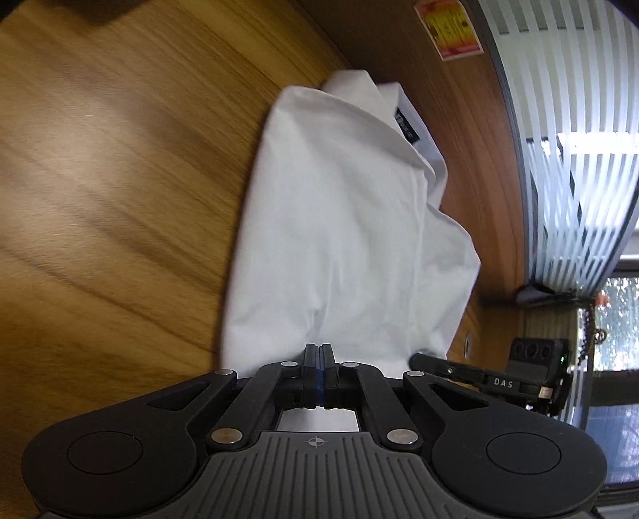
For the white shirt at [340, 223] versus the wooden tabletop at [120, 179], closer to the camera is the wooden tabletop.
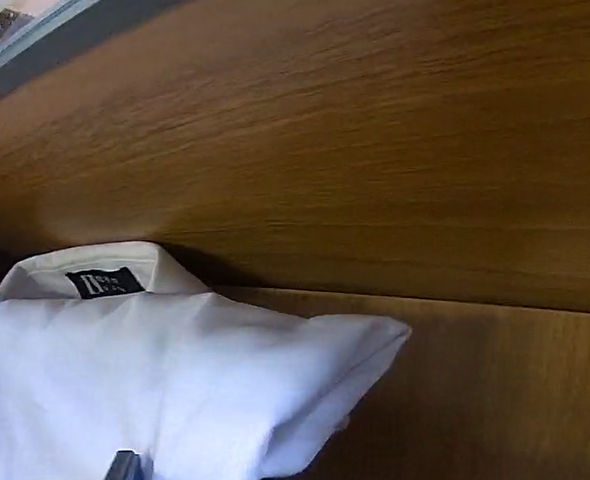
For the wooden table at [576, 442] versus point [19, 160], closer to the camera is the wooden table at [576, 442].
